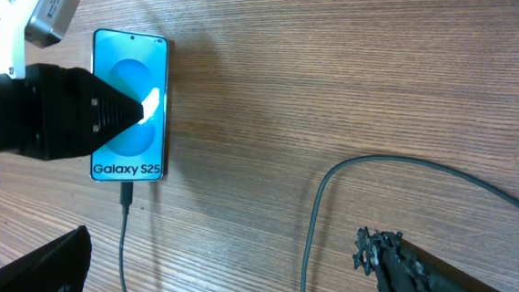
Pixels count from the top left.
### L/R offset to the phone from the tips in centimeters? Roughly is fine.
10cm to the left

### how far in front of the tool tip is the phone, along the approach
Report lengths in centimeters. Roughly is fine.
21cm

### In camera terms, does the TCP go up or down to point at the phone?
up

